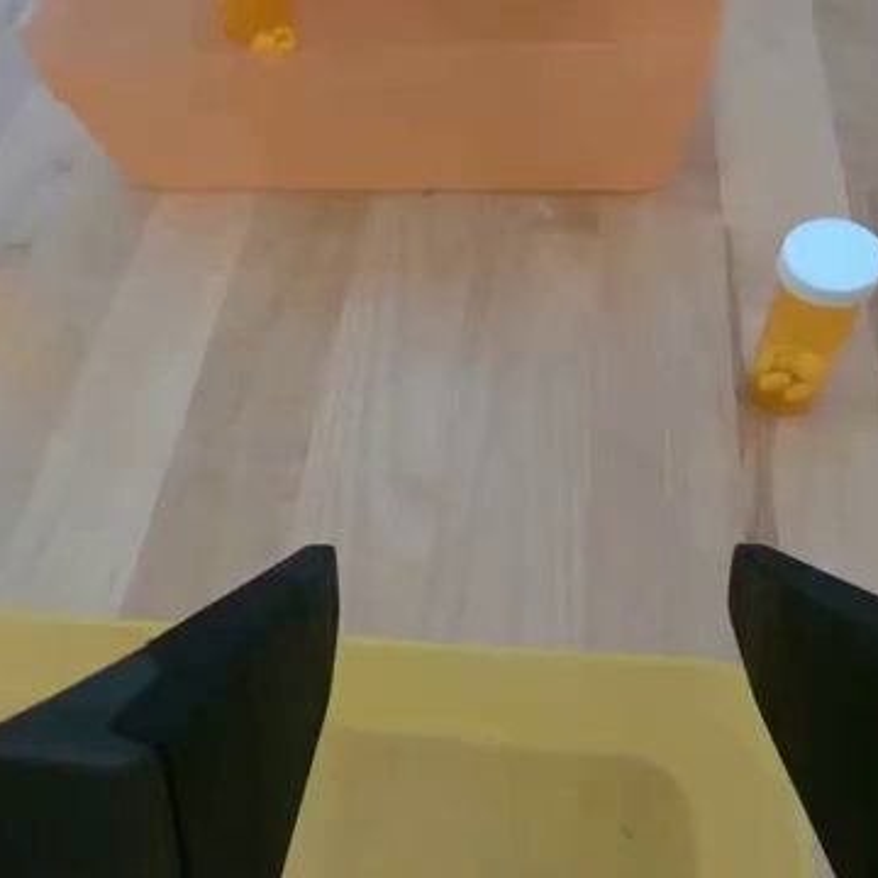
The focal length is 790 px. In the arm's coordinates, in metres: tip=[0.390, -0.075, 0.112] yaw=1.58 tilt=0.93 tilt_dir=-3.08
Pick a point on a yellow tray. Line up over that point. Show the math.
Yellow tray: at (484, 730)
Going straight down, the gripper lands at: (539, 763)
Gap right in the image ≈ -0.014 m
Gap up in the image ≈ 0.009 m
Image right, in the arm's axes = (cos(yaw), sin(yaw)) = (cos(1.58), sin(1.58)) = (-0.009, 1.000)
Image up, in the arm's axes = (-sin(yaw), cos(yaw)) = (-1.000, -0.009)
Move = gap right × image right + gap up × image up = -0.014 × (-0.009, 1.000) + 0.009 × (-1.000, -0.009) = (-0.009, -0.014) m
Target = tip + move = (0.390, -0.075) + (-0.009, -0.014) = (0.381, -0.089) m
Distance to move = √((-0.009)² + (-0.014)²) = 0.017 m
Lined up to begin with (within 0.02 m)? 0.017 < 0.02, so yes
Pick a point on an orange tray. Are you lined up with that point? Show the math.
Orange tray: at (389, 110)
Going straight down, the gripper lands at: (539, 763)
Gap right in the image ≈ -0.043 m
Gap up in the image ≈ 0.215 m
Image right, in the arm's axes = (cos(yaw), sin(yaw)) = (cos(1.58), sin(1.58)) = (-0.009, 1.000)
Image up, in the arm's axes = (-sin(yaw), cos(yaw)) = (-1.000, -0.009)
Move = gap right × image right + gap up × image up = -0.043 × (-0.009, 1.000) + 0.215 × (-1.000, -0.009) = (-0.215, -0.045) m
Target = tip + move = (0.390, -0.075) + (-0.215, -0.045) = (0.175, -0.120) m
Distance to move = √((-0.215)² + (-0.045)²) = 0.220 m
Lined up (within 0.02 m)? 0.220 ≥ 0.02, so no
